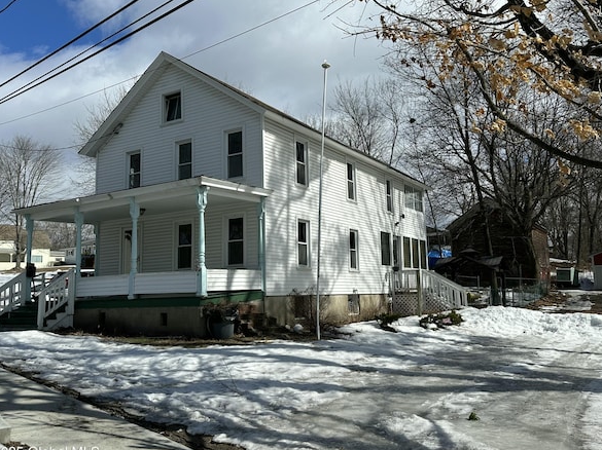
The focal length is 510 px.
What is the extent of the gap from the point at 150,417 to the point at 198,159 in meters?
11.7

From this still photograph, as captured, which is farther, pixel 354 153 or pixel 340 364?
pixel 354 153

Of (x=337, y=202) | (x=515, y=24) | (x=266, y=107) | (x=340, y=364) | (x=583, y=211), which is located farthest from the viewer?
(x=583, y=211)

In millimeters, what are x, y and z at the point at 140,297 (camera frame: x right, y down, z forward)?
(-4608, 2084, 14688)

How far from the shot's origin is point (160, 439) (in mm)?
5732

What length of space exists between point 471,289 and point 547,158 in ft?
28.8

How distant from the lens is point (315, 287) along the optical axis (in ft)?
57.6

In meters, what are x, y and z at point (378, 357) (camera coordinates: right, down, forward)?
(1.69, 2.89, 11.08)

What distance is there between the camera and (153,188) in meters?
14.2

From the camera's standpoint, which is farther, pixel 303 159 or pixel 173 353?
pixel 303 159

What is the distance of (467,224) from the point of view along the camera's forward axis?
37.7 meters

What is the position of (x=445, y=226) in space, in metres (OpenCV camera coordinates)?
(13.62, 0.15, 47.84)

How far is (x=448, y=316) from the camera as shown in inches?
678

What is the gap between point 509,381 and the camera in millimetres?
8612

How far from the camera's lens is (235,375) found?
8.62 meters

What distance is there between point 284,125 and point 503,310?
34.3 ft

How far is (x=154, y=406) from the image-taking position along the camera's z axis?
709cm

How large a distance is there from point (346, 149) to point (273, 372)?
12.4 metres

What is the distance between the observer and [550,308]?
78.0 feet

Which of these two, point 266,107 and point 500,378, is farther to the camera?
point 266,107

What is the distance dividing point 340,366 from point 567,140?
19874mm

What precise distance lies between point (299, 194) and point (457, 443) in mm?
12787

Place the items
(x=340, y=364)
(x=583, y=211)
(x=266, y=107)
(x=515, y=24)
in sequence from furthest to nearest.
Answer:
(x=583, y=211)
(x=266, y=107)
(x=340, y=364)
(x=515, y=24)
